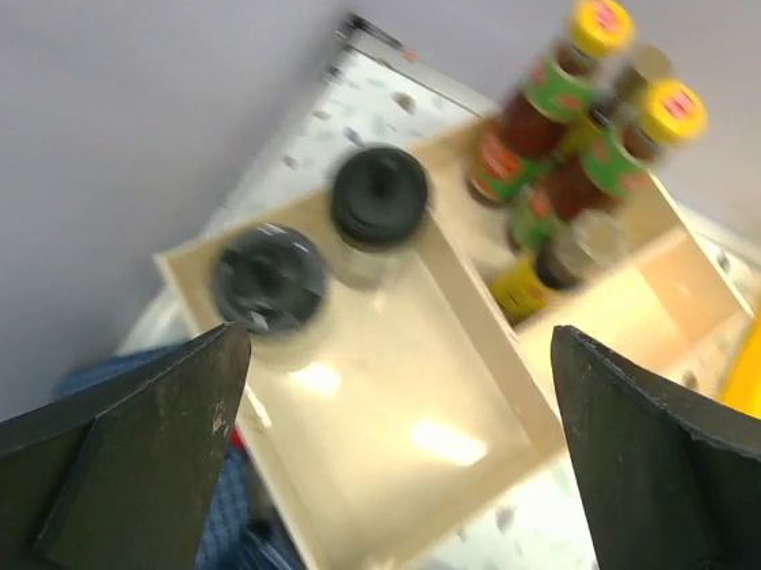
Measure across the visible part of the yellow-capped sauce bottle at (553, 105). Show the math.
Actual size ≈ 3.8 cm
Endpoints: (522, 83), (572, 119)
Size in the image = √((572 - 522)² + (119 - 83)²) = 62 px
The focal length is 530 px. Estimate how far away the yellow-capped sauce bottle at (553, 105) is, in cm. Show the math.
Distance = focal length · actual size / size in the image = 530 · 3.8 / 62 = 32.5 cm
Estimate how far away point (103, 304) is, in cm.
33.8
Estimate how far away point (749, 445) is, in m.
0.068
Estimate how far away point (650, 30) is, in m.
0.374
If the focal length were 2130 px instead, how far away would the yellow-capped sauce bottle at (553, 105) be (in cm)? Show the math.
Distance = focal length · actual size / size in the image = 2130 · 3.8 / 62 = 130.5 cm
